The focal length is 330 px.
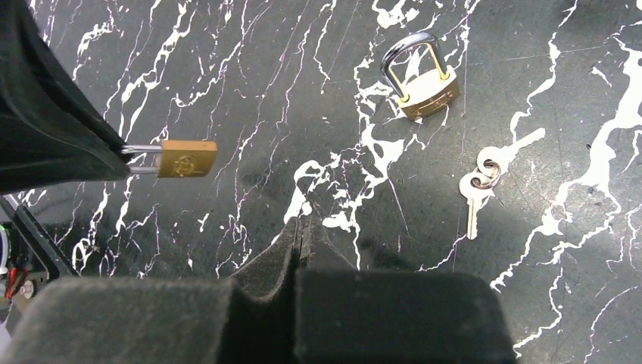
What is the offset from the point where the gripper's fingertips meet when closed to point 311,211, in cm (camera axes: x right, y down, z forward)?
(0.1, -0.1, 6.3)

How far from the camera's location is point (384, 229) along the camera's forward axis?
0.625 feet

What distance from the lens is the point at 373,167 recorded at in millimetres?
196

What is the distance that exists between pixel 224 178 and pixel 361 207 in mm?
111

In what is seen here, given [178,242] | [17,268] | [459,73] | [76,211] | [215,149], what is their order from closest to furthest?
[459,73] < [215,149] < [178,242] < [76,211] < [17,268]

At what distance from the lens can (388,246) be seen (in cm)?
18.8

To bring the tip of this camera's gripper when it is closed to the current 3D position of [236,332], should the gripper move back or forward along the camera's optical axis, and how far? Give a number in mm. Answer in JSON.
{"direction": "back", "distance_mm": 108}

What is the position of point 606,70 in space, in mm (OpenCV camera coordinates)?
(131, -52, 149)

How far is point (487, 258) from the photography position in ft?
0.54

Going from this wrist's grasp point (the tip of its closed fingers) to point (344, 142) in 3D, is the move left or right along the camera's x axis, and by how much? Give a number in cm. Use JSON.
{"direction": "right", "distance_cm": 2.2}

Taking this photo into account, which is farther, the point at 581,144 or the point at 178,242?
the point at 178,242

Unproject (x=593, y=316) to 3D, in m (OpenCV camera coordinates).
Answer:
(0.121, 0.058, 0.145)

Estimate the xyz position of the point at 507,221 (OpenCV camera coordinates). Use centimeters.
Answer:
(9.3, 1.8, 16.2)

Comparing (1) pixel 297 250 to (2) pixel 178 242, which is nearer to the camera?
(1) pixel 297 250

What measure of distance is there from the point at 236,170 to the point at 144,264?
0.13 m

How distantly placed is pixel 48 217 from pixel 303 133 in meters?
0.33

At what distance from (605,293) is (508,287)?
3.7cm

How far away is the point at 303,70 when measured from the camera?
224 mm

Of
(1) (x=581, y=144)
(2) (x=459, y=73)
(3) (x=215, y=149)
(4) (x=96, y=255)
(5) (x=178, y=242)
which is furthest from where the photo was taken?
(4) (x=96, y=255)

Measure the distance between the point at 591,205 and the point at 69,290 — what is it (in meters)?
0.19

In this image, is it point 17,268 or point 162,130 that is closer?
point 162,130

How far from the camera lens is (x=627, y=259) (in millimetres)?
141

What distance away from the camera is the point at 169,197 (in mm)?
274

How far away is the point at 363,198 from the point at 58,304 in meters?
0.17

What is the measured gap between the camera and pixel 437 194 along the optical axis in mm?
178

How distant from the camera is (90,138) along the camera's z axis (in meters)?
0.15

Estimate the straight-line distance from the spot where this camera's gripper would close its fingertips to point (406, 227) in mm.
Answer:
66
